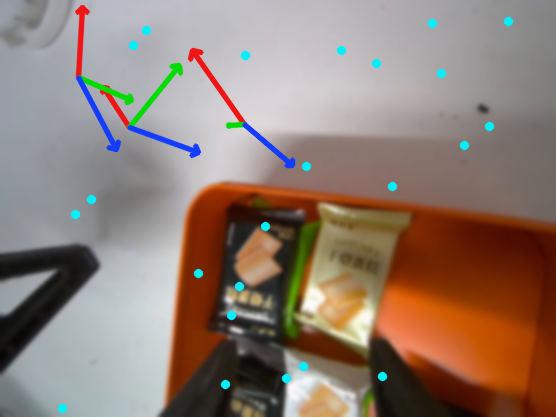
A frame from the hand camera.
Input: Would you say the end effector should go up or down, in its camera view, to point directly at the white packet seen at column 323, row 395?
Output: down
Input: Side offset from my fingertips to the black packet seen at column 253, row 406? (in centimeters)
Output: 2.8 left
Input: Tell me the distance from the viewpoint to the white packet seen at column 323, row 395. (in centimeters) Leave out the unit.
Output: 12.8
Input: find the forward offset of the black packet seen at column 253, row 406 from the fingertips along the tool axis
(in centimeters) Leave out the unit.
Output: 1.7
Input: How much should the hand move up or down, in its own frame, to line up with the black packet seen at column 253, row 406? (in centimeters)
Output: 7.1 down
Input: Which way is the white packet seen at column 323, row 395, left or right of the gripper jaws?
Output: right
